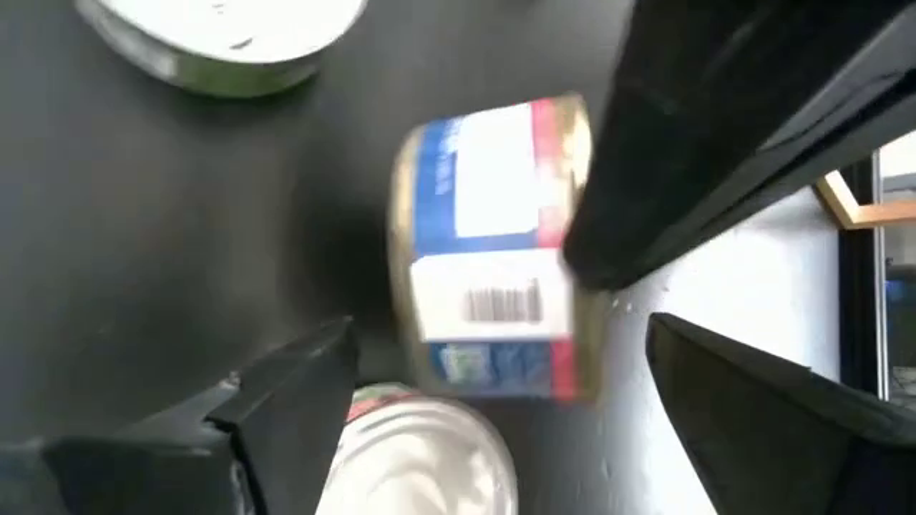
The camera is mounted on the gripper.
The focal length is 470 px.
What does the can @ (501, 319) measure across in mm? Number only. 38
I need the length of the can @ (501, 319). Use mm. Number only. 69
